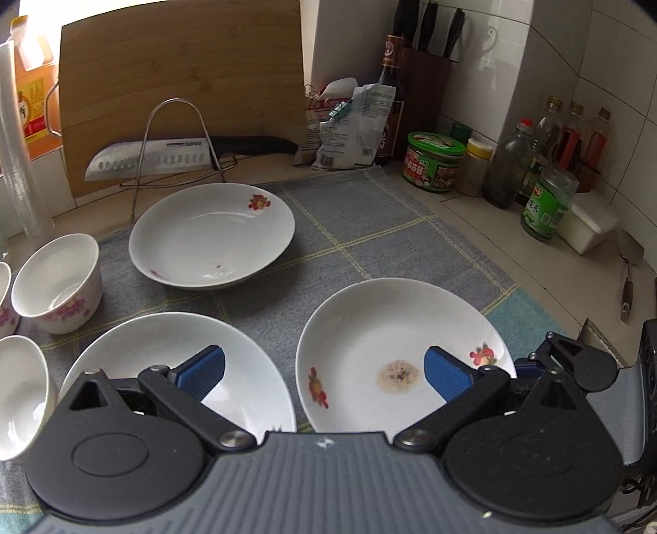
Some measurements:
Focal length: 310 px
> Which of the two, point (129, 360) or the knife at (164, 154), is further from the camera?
knife at (164, 154)
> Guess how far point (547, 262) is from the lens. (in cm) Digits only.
39.4
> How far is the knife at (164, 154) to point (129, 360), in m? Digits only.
0.262
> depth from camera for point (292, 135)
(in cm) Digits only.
42.3
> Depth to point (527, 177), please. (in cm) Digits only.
47.8
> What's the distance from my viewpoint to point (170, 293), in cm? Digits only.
27.3
